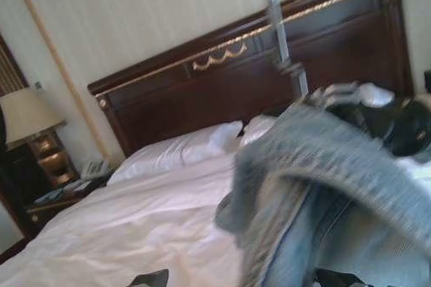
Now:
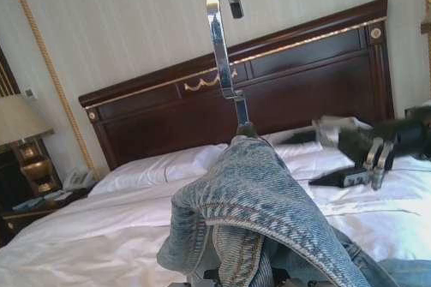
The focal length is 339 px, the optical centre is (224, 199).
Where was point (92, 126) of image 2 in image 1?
[103, 114]
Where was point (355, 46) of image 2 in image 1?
[368, 8]
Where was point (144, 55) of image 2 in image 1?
[149, 36]
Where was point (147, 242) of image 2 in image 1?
[175, 227]
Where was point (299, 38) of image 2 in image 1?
[309, 5]
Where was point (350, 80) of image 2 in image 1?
[365, 44]
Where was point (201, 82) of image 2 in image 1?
[210, 60]
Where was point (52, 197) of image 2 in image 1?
[72, 188]
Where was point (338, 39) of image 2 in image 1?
[350, 2]
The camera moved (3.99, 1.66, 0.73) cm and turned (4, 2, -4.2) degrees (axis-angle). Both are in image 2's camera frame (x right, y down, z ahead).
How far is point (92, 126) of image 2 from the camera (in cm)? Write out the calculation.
In image 1: (103, 114)
Lens distortion: small
With the camera's turn undone = (103, 114) rotated by (-4, -2, 4.2) degrees = (97, 129)
Shift in x = 97 - 92 = 5 px, too small to triangulate
Estimated depth: about 247.9 cm
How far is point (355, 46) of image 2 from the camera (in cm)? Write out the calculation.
In image 1: (368, 8)
Lens distortion: small
With the camera's turn undone = (368, 8) rotated by (-4, -2, 4.2) degrees = (362, 50)
Shift in x = 362 - 355 = 7 px, too small to triangulate
Estimated depth: about 172.5 cm
